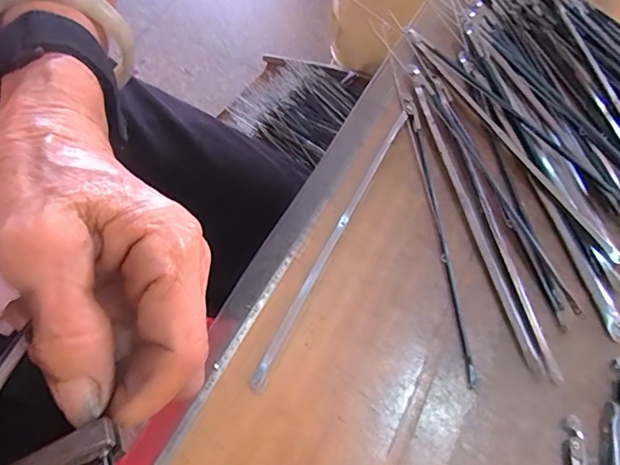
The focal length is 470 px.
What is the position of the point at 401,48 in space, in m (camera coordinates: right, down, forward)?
(0.060, -0.120, 0.308)

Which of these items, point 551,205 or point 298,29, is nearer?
point 551,205

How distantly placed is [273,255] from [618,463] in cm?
17.8

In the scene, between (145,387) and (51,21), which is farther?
(51,21)

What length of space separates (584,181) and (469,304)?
10.0cm

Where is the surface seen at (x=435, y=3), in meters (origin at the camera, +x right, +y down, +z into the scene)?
(0.087, -0.158, 0.327)

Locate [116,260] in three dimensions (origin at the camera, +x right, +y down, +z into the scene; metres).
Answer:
(-0.067, 0.010, 0.166)

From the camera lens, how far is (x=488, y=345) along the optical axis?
0.228 meters

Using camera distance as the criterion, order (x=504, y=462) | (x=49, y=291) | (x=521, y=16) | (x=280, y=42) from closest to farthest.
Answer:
1. (x=49, y=291)
2. (x=504, y=462)
3. (x=521, y=16)
4. (x=280, y=42)

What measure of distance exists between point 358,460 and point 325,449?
1.5 cm

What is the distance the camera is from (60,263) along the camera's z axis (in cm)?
15.2

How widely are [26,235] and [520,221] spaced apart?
22.8 cm

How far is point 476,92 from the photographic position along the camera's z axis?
0.289 meters

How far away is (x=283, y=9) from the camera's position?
4.040 feet

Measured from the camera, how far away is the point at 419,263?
0.247 metres

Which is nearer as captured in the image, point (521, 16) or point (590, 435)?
point (590, 435)

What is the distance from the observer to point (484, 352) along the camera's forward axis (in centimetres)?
22.6

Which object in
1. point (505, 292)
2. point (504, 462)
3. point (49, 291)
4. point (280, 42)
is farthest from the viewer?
point (280, 42)

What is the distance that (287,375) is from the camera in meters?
0.219

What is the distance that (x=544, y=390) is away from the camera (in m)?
0.218

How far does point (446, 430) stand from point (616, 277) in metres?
0.119

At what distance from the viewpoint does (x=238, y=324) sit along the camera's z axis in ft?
0.752

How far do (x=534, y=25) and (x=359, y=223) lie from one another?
7.51 inches
